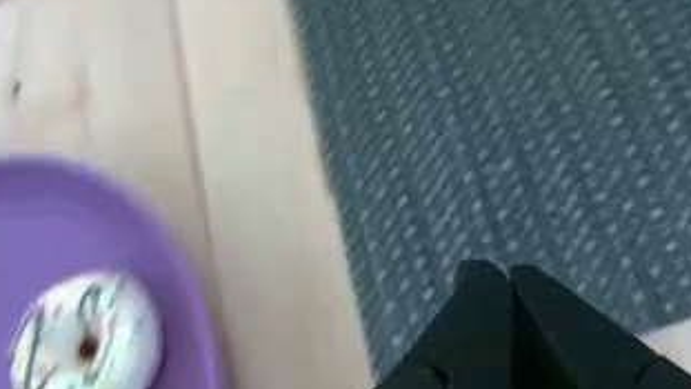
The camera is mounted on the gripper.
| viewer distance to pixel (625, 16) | 216 mm |
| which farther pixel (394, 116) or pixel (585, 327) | Pixel (394, 116) |
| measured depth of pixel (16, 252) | 272 mm |
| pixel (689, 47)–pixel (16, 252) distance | 236 mm |
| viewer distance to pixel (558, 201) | 206 mm |
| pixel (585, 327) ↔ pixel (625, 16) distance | 165 mm |
